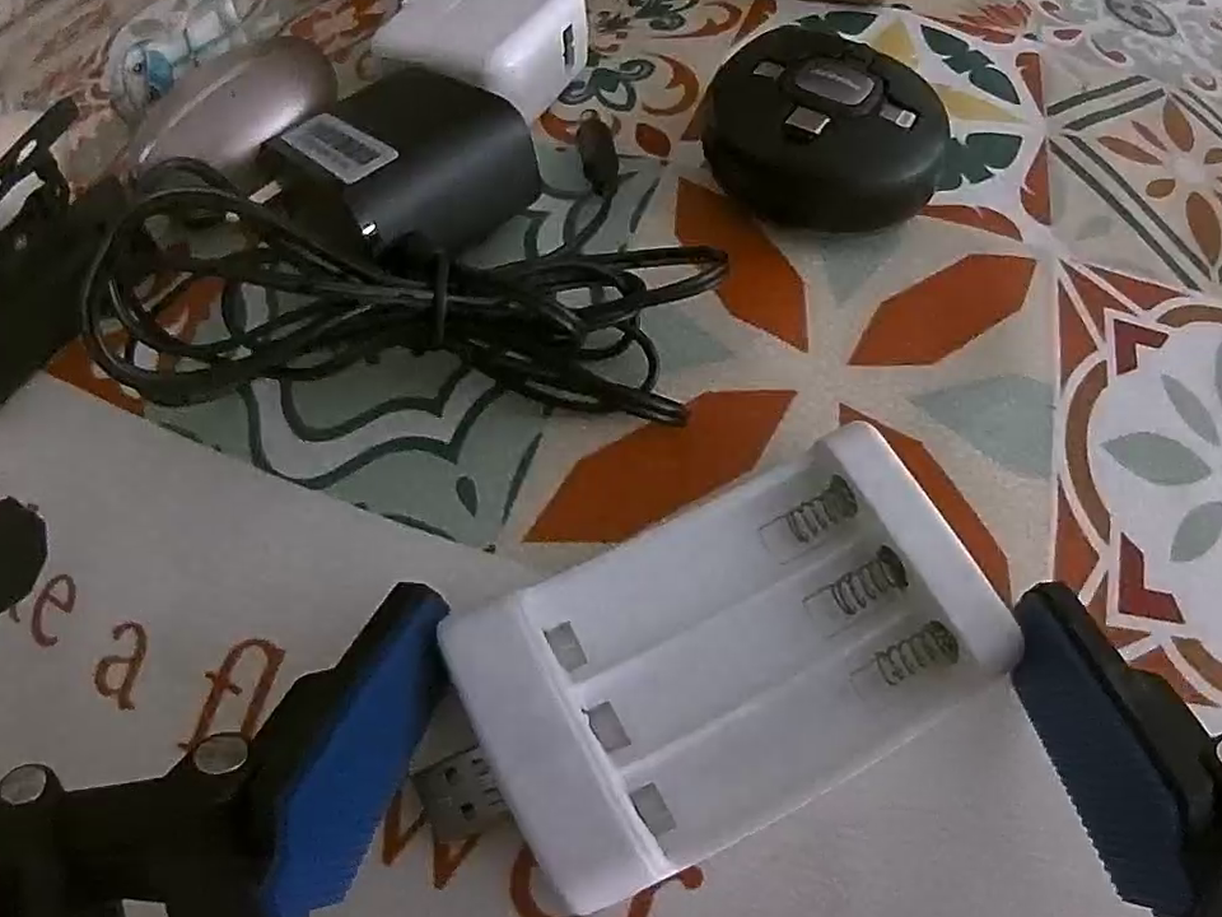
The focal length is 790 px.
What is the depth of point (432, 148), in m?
0.137
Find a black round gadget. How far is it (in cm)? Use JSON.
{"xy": [821, 131], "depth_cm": 15.1}
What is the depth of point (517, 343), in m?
0.132
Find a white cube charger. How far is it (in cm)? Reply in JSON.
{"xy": [489, 28], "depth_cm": 16.7}
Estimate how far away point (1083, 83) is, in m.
0.212
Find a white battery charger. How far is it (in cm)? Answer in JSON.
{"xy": [666, 694], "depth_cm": 10.4}
